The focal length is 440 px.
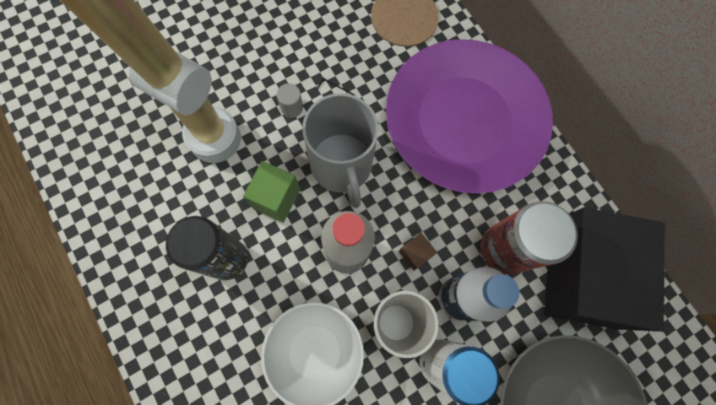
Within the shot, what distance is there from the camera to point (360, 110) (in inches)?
19.88

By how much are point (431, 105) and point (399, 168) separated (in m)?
0.102

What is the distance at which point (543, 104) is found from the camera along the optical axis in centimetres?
59.4

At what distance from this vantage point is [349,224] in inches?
16.22

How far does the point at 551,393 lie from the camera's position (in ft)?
1.699

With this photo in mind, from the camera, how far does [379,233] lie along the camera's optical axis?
1.851 ft

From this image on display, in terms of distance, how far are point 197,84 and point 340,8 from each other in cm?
30.6

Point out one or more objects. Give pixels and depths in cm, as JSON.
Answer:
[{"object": "block", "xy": [272, 191], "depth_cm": 50.7}, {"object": "can", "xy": [529, 239], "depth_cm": 44.3}, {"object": "bottle", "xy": [348, 241], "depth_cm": 40.8}, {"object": "box", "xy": [610, 273], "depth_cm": 47.7}]

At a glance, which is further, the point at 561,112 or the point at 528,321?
the point at 561,112

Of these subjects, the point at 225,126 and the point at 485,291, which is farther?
the point at 225,126

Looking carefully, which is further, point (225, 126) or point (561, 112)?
point (561, 112)

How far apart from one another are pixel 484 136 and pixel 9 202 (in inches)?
53.50

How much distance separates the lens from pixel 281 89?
56.8cm

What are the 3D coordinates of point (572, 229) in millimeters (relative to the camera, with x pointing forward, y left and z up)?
(447, -219, -28)

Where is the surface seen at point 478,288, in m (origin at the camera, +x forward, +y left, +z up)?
(0.421, -0.116, -0.082)

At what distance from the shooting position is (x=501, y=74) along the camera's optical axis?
24.21 inches

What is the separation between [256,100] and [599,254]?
0.469 metres

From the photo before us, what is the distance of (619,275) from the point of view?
0.477 m
